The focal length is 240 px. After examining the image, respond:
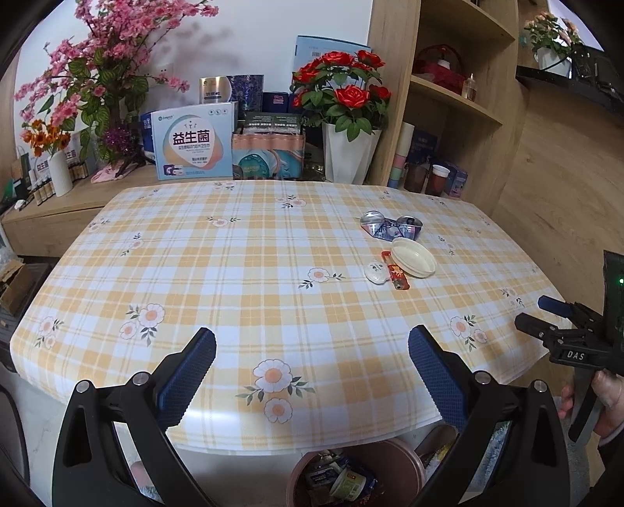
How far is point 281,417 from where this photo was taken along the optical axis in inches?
7.49

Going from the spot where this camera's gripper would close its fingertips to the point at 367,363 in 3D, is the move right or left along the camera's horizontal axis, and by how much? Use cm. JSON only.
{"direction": "right", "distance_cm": 6.4}

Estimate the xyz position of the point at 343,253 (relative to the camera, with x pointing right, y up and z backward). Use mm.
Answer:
(54, 10, -394)

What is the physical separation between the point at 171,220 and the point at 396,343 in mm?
445

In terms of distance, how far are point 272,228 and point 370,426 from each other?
1.144 feet

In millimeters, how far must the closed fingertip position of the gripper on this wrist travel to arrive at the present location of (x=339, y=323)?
163

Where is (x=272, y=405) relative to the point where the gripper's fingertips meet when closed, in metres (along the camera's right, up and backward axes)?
(-0.036, -0.105, -0.066)

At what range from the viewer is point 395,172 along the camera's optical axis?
684mm

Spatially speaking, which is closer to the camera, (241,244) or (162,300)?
(162,300)

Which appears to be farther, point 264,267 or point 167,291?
point 264,267

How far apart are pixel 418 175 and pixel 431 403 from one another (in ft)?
2.380

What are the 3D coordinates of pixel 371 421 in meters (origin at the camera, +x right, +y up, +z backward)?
(0.062, -0.164, -0.196)

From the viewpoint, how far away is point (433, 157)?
89.5 cm

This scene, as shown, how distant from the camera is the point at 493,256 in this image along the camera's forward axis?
0.463m

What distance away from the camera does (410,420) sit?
20.0cm

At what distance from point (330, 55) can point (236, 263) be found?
52.7cm

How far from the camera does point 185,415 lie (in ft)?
0.563

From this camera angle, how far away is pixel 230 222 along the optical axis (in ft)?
1.412

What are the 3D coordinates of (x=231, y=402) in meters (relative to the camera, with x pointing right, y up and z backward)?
(-0.076, -0.138, -0.192)

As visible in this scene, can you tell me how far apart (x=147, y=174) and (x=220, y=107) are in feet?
1.296

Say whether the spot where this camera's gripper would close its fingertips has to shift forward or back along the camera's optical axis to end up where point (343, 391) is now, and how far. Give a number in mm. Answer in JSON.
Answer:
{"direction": "forward", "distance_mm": 85}

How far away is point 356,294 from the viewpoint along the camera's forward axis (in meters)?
0.325

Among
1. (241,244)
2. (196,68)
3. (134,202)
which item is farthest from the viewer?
(196,68)

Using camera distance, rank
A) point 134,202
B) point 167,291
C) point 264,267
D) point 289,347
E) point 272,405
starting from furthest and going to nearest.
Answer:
1. point 134,202
2. point 264,267
3. point 167,291
4. point 289,347
5. point 272,405

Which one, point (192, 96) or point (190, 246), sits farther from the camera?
point (192, 96)

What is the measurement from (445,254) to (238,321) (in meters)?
0.407

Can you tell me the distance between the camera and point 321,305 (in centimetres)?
30.4
